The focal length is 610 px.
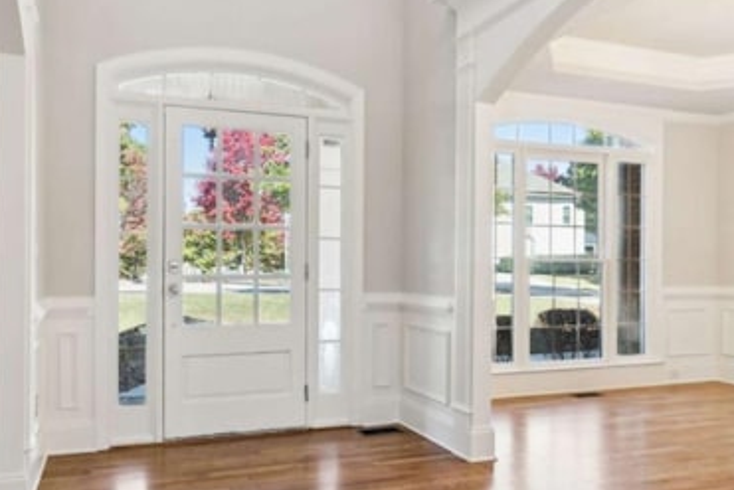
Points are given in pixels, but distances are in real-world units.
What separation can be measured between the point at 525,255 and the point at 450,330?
6.57 ft

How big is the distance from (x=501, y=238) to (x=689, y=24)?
2065 millimetres

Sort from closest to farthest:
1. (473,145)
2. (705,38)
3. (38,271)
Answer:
(38,271)
(473,145)
(705,38)

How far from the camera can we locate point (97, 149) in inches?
140

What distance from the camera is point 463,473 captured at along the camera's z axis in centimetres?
342

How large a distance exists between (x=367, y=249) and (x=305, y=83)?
121 cm

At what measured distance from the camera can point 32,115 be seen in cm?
290

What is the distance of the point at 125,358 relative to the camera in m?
3.65

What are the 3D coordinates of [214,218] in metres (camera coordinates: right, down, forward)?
(-1.00, -0.17, 3.89)

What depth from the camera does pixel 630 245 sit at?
6.14 metres

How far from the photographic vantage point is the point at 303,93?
4187 mm

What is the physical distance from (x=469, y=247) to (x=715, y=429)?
2370mm

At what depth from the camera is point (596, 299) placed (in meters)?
5.98

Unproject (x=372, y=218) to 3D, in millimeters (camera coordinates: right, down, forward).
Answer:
(23, -181, 4329)

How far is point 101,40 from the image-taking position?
357cm

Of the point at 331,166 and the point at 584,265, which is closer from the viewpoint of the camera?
the point at 331,166

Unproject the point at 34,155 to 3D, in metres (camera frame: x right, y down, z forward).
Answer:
(-1.70, -0.46, 2.95)

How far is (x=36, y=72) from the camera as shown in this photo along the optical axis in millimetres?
3066

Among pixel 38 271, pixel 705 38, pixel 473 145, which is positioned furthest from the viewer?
pixel 705 38

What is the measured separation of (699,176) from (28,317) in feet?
20.3

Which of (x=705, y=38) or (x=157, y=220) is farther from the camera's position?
(x=705, y=38)

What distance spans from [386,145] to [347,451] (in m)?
2.10
